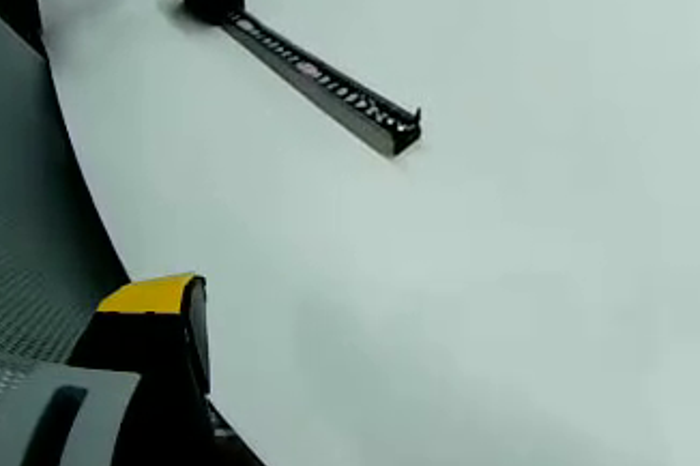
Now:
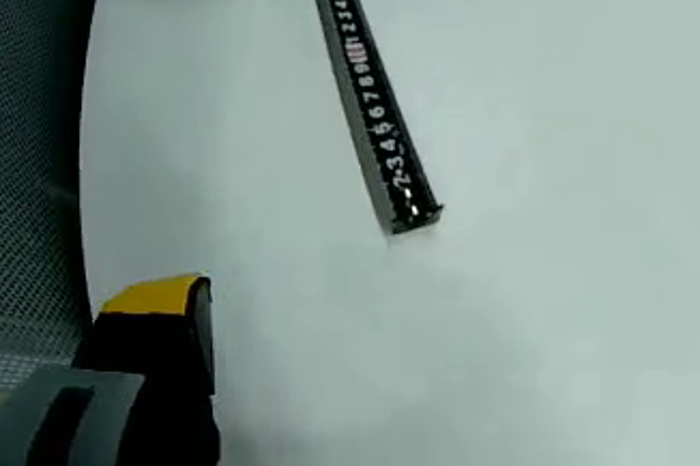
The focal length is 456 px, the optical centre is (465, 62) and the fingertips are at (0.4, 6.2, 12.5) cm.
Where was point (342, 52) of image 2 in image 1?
[298, 73]
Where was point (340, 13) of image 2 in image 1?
[282, 54]
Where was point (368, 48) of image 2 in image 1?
[315, 63]
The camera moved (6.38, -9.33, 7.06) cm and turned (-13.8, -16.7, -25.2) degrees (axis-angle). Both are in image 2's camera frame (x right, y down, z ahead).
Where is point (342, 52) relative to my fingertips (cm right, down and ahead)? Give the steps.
Match in image 1: (298, 73)
Lens distortion: small
With the camera's turn undone = (298, 73) rotated by (13.8, 16.7, 25.2) degrees = (465, -76)
Shift in y = -76 - 52 = -128 px
Pixels from centre = -76 - 62 = -138 px
Depth = (focal length * move down - pixels from centre * move ahead) / shift = (456 * (-9.33) - (-138) * 7.06) / (-128) = (-4254.48 - (-974.28)) / (-128) = -3280.2 / (-128) = 25.6 cm
Right of the camera ~ -7.1 cm
Down from the camera ~ -0.6 cm
From the fingertips = (right, down, depth) - fingertips = (-7.1, -0.6, 25.6) - (0.4, 6.2, 12.5) = (-7.5, -6.8, 13.1) cm
Between the fingers? no
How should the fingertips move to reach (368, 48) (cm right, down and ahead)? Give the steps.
Match in image 1: (315, 63)
Lens distortion: small
With the camera's turn undone = (315, 63) rotated by (13.8, 16.7, 25.2) degrees = (484, -79)
Shift in y = -79 - 48 = -127 px
Pixels from centre = -79 - 62 = -141 px
Depth = (focal length * move down - pixels from centre * move ahead) / shift = (456 * (-9.33) - (-141) * 7.06) / (-127) = (-4254.48 - (-995.46)) / (-127) = -3259.02 / (-127) = 25.7 cm
Right of the camera = (x - centre x) * depth / focal length = (368 - 465) * 25.7 / 456 = -5.5 cm
Down from the camera = (y - centre y) * depth / focal length = (48 - 62) * 25.7 / 456 = -0.8 cm
From the fingertips = (right, down, depth) - fingertips = (-5.5, -0.8, 25.7) - (0.4, 6.2, 12.5) = (-5.9, -7.0, 13.2) cm
Between the fingers? no
